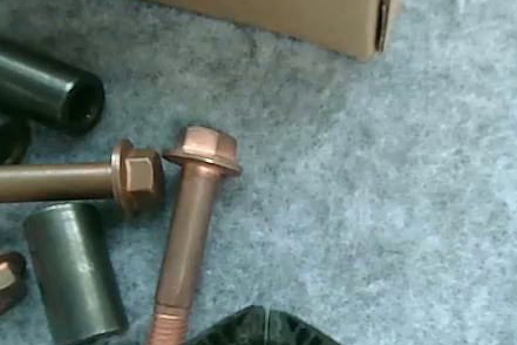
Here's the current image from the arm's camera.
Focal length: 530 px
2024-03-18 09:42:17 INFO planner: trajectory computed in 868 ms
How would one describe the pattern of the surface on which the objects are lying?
The surface has a mottled pattern of lighter and darker grey.
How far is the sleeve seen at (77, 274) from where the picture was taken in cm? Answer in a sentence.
The camera sees the sleeve seen at (77, 274) at a depth of 12.9 cm.
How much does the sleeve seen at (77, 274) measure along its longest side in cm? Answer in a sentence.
The estimated length of the sleeve seen at (77, 274) is 3.5 cm.
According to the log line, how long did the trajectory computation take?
The trajectory computation took 868 ms.
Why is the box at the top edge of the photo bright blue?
It is brown, not blue.
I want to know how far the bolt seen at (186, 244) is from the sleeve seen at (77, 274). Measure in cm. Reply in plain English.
Straight-line distance, the bolt seen at (186, 244) to the sleeve seen at (77, 274): 2.8 cm.
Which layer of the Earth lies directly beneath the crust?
The mantle
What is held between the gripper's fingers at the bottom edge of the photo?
Nothing visible
